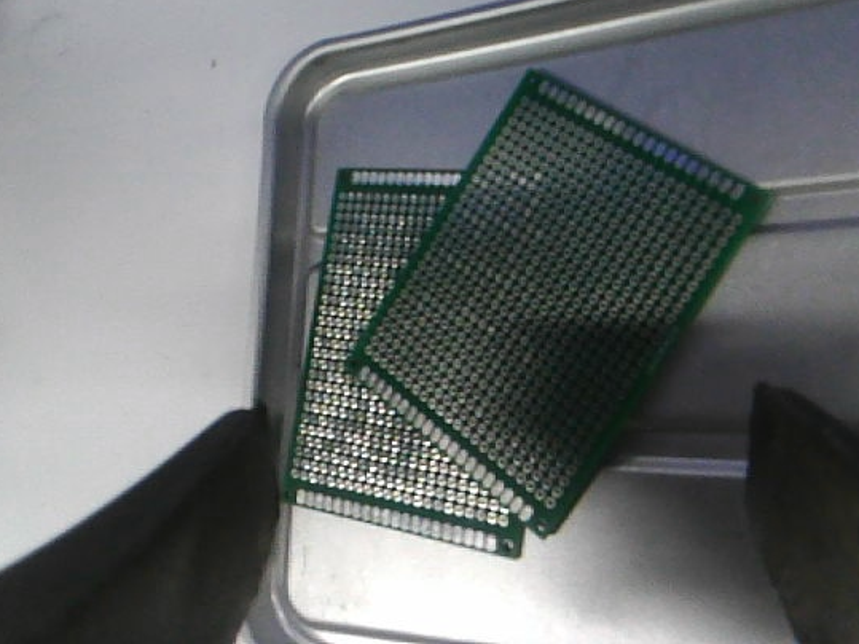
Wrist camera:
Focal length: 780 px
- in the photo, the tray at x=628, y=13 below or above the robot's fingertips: Above.
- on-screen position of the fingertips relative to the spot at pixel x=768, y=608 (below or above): Above.
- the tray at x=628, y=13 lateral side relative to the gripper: Right.
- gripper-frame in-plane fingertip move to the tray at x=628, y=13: 25 millimetres right, 57 millimetres up.
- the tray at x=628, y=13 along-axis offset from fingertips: 81 millimetres.
